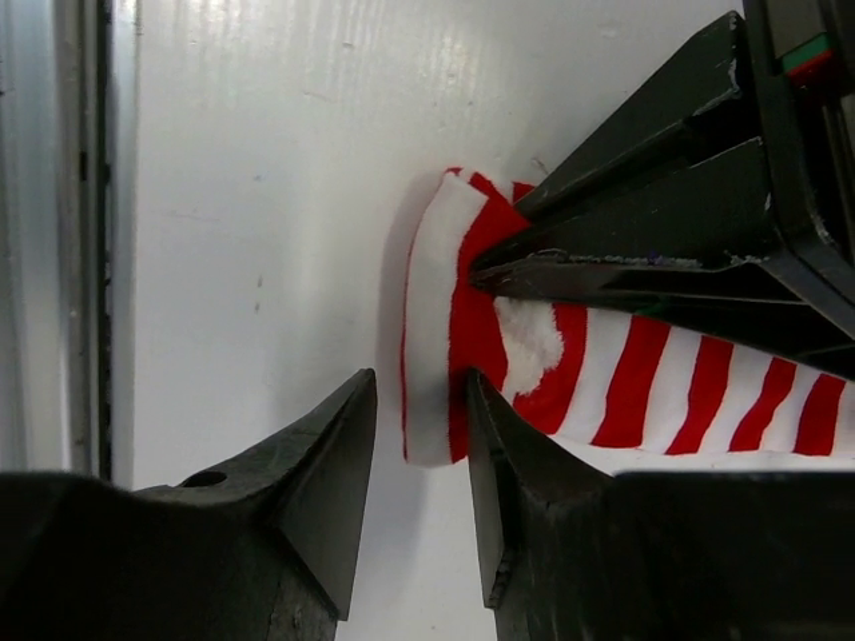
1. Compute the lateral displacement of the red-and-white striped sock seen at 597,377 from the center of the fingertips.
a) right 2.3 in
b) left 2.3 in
a)
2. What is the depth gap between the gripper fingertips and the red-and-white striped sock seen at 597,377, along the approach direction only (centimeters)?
1.6 cm.
